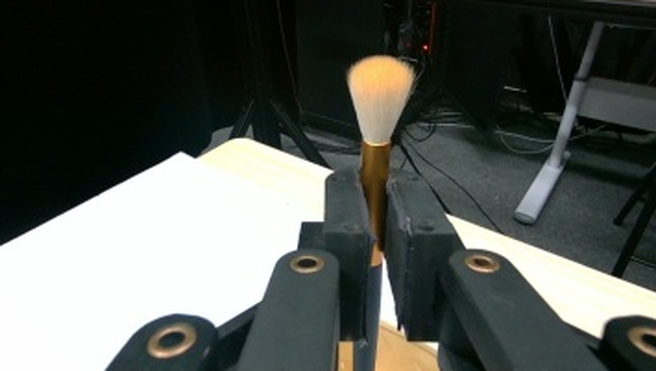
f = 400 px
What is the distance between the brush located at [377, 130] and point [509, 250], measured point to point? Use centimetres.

36.8

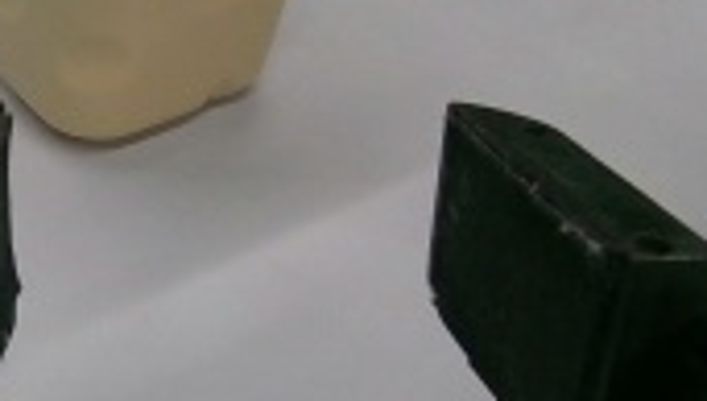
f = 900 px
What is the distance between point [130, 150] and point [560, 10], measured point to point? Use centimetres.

20.6

